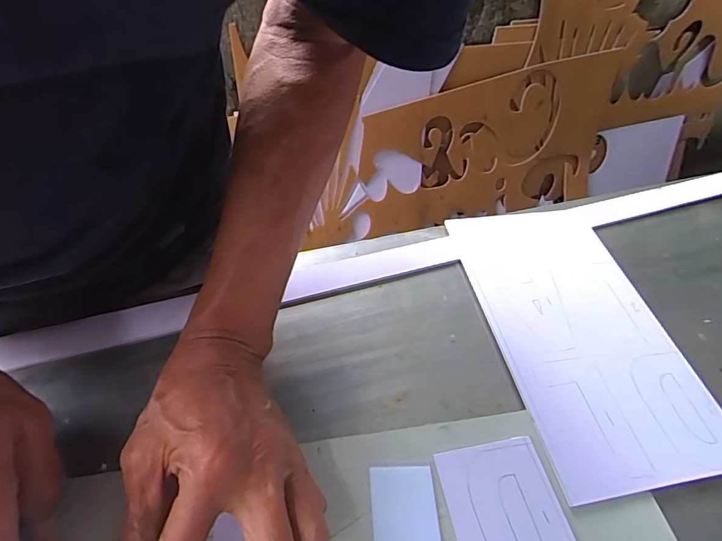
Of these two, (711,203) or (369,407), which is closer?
(369,407)

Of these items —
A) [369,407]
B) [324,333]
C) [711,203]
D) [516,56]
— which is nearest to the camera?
[369,407]

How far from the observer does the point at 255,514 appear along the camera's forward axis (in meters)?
0.217

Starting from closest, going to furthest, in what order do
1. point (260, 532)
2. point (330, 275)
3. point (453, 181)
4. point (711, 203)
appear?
point (260, 532) < point (330, 275) < point (711, 203) < point (453, 181)

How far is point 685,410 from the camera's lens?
33.2 cm

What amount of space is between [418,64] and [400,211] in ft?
3.114

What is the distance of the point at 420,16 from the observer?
233 millimetres

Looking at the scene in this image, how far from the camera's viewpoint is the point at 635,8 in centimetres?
106.4

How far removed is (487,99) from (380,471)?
104.7 cm

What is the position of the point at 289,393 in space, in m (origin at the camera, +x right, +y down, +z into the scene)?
(-0.050, 0.085, 0.312)

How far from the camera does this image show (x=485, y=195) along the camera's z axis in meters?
1.313

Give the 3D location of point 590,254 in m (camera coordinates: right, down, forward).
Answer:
(0.209, -0.015, 0.419)

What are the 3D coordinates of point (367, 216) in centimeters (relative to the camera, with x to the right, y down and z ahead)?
(1.6, -14.2, 118.8)

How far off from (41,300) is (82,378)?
61mm

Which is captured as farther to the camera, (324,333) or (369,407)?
(324,333)

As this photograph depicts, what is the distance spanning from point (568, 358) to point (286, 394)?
211 millimetres

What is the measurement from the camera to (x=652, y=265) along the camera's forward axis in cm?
43.4

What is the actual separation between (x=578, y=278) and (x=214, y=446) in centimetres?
32.6

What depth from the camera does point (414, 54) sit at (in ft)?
0.808

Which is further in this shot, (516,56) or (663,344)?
(516,56)

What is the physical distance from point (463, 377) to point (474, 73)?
3.184ft

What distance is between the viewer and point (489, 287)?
0.380 meters

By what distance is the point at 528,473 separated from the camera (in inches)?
11.38
